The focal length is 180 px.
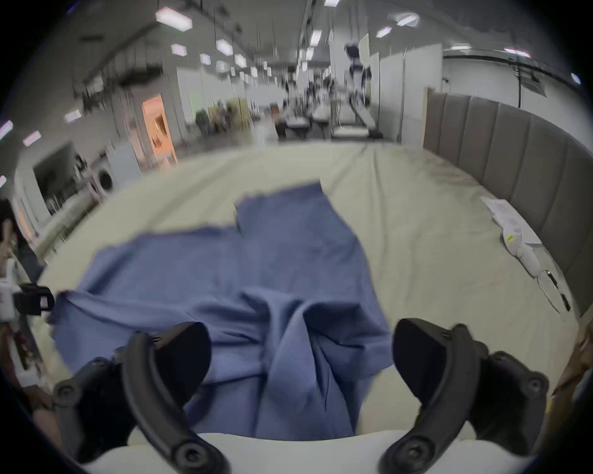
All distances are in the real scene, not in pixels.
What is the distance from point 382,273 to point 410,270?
4.3cm

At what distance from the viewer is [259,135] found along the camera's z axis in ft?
14.157

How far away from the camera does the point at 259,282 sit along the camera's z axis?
0.703ft

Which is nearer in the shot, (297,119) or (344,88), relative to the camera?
(344,88)

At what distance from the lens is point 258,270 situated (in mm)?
229

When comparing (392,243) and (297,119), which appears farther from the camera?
(297,119)

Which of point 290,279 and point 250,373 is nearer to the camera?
point 250,373

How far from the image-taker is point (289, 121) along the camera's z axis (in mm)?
3253

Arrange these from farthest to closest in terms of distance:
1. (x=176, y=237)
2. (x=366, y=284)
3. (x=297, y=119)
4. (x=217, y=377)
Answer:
(x=297, y=119), (x=176, y=237), (x=366, y=284), (x=217, y=377)

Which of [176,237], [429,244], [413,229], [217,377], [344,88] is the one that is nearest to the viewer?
[217,377]

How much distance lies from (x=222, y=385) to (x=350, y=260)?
0.677 feet

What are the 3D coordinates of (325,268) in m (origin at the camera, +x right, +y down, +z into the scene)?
(0.036, 0.040, 0.224)

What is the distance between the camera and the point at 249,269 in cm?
23.1

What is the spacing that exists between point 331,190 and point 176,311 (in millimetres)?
363

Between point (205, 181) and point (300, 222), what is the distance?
1.344 ft

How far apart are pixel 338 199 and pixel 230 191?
0.872 ft

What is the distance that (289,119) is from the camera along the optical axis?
3352 millimetres

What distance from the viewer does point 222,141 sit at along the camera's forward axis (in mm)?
4511

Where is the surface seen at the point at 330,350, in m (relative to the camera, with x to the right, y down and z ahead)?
(0.031, 0.104, 0.142)

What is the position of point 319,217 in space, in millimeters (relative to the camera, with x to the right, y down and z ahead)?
(39, -33, 304)

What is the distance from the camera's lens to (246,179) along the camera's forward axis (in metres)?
0.478

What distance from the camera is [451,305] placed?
15.7 cm

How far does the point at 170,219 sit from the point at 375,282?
0.432 m
